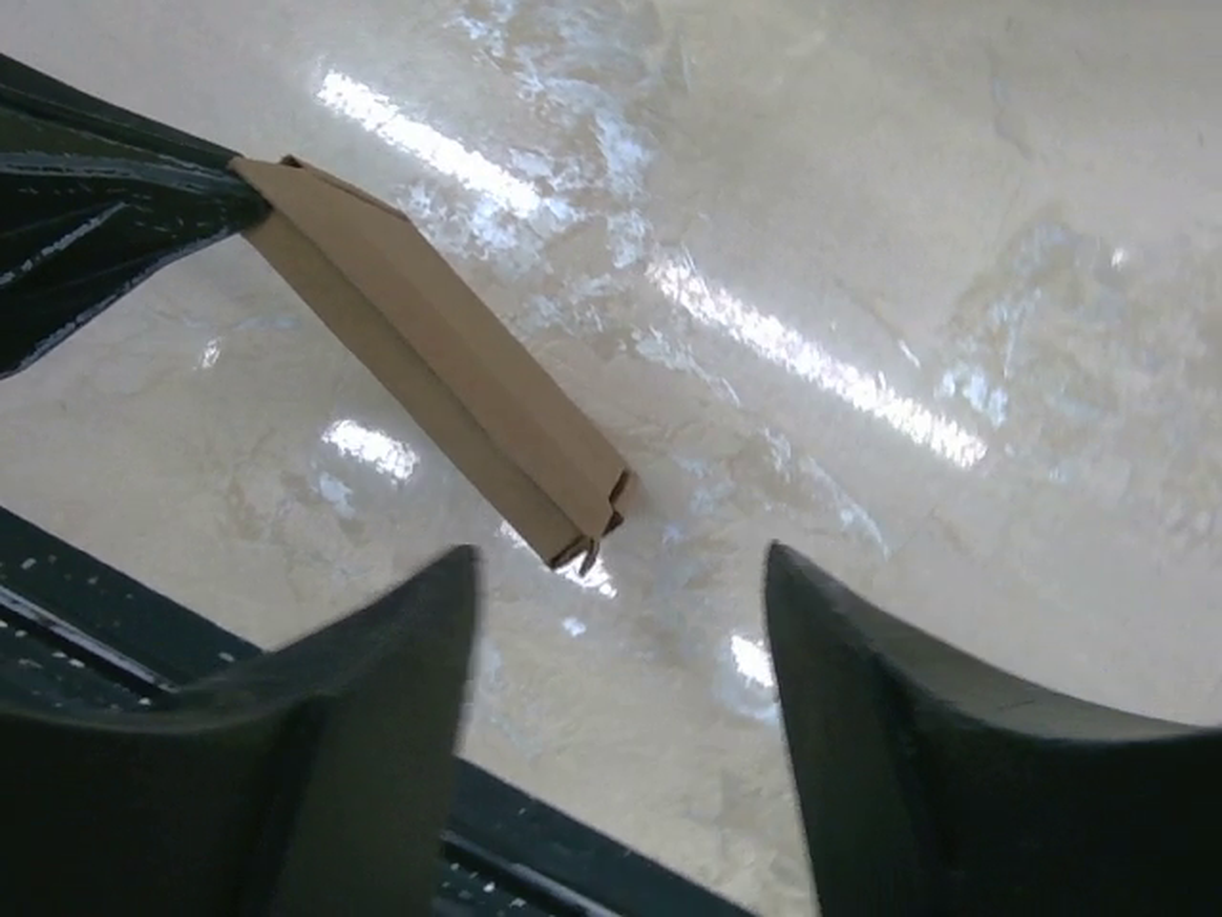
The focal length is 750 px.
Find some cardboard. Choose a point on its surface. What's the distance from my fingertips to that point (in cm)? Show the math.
Where the fingertips would meet: at (619, 560), depth ≈ 14.9 cm
Cardboard: at (346, 249), depth ≈ 19.6 cm
Ahead = object depth − fingertip depth = 19.6 − 14.9 = 4.7 cm
Right of the fingertips ≈ -7.2 cm
Down from the fingertips ≈ -7.6 cm
Total distance = √(ahead² + right² + down²) = √(4.7² + (-7.2)² + (-7.6)²) = 11.5 cm
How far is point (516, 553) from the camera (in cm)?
29.5
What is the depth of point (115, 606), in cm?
30.4
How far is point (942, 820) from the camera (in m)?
0.064
